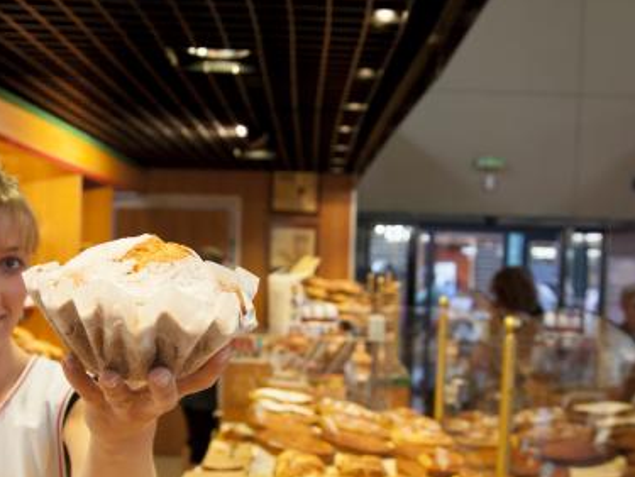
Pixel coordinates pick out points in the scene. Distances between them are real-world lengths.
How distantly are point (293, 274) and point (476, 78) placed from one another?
22.1 ft

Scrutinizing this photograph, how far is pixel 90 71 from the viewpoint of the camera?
3.92 meters

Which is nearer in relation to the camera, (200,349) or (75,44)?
(200,349)

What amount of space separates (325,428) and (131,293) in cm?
200

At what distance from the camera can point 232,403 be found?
373 centimetres

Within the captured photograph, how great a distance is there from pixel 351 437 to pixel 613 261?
9.39m

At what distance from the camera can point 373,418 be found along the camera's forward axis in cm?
281

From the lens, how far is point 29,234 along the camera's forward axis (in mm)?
1250

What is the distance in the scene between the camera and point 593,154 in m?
11.1

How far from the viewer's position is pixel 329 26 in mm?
3038

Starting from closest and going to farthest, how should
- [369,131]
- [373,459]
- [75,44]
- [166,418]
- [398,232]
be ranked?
1. [373,459]
2. [75,44]
3. [369,131]
4. [166,418]
5. [398,232]

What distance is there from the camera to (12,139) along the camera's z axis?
4.43 metres

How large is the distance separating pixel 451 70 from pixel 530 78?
1.04 meters

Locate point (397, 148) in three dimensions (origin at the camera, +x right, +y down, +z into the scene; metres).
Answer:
(1.02, -1.16, 11.07)

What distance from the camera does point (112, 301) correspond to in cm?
73

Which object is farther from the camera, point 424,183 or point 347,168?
point 424,183

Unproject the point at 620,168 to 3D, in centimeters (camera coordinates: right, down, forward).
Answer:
(391, -90, 1111)

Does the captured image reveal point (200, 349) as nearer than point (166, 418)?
Yes

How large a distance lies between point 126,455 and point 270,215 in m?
7.58

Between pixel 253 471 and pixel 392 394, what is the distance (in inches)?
51.4

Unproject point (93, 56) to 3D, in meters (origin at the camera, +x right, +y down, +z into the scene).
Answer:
(-0.93, -0.76, 3.62)

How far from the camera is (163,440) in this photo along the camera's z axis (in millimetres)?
7420

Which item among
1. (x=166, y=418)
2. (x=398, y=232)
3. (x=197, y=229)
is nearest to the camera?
(x=166, y=418)
